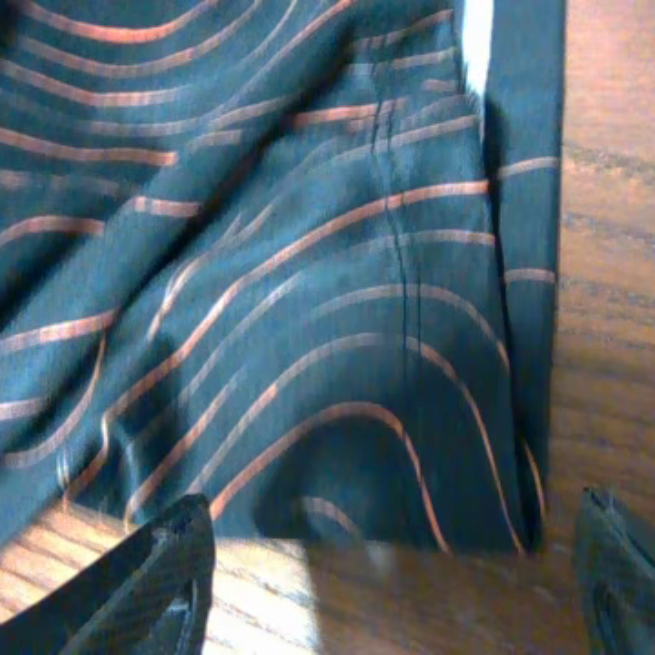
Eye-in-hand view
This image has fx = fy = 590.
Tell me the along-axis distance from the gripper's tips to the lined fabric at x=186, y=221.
6.1 cm
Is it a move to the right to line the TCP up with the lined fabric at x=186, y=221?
No
